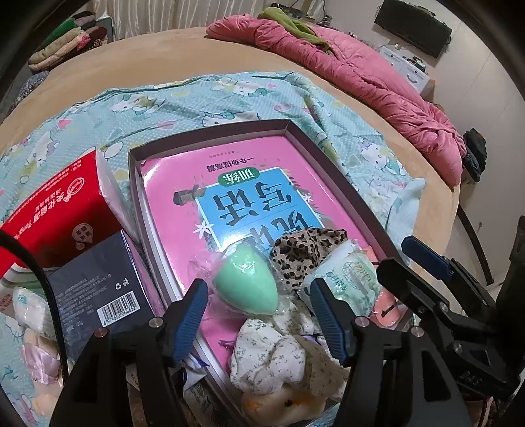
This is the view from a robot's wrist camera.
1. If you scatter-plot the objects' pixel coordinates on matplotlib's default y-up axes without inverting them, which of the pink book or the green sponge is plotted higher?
the green sponge
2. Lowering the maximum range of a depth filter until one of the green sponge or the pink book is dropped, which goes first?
the pink book
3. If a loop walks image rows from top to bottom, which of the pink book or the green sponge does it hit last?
the green sponge
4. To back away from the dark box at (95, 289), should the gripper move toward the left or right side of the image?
right
